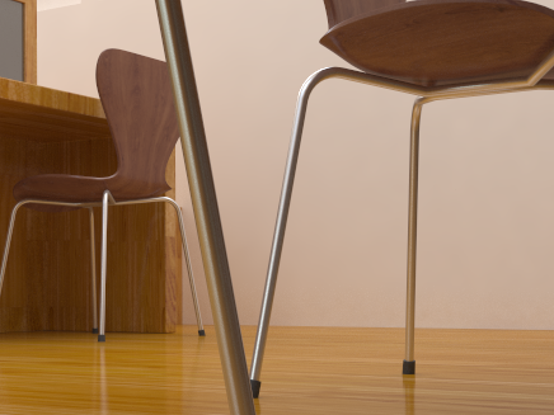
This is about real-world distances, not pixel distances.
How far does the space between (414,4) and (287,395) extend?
1.41 ft

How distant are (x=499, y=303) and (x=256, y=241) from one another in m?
0.88

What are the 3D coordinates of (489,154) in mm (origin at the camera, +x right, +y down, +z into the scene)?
(636, -157, 3438)

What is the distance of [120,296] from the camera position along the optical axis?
10.4 feet

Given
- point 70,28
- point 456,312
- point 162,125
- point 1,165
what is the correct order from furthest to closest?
point 70,28 > point 456,312 > point 1,165 > point 162,125

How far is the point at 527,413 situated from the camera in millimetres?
1046

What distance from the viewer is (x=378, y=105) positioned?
3638 millimetres

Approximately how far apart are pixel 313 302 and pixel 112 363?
6.49ft

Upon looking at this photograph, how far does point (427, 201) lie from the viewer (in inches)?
139

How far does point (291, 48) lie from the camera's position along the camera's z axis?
12.5 ft

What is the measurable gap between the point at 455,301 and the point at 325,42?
7.63 ft

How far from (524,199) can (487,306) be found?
0.33 m

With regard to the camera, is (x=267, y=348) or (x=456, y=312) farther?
(x=456, y=312)

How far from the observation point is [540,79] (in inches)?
50.4

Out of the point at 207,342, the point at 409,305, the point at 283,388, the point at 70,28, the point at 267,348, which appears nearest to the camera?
the point at 283,388

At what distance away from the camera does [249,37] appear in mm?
3903

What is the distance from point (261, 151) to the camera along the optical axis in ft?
12.6

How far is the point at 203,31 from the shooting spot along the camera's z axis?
13.1ft

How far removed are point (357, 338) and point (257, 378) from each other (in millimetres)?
1570

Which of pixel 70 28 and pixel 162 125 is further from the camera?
pixel 70 28

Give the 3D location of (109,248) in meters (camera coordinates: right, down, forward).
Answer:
(-0.48, 0.12, 3.19)

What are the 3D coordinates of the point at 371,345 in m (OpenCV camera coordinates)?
(0.20, 0.29, 2.35)

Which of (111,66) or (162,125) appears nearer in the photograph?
(111,66)
